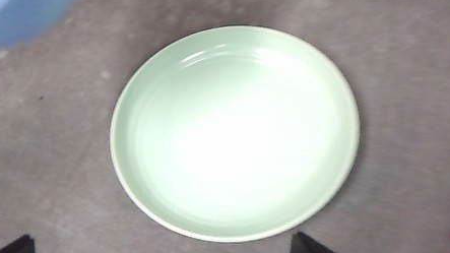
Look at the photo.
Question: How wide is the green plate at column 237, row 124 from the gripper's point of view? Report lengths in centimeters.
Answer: 20

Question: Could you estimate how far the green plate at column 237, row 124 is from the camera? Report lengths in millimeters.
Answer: 401

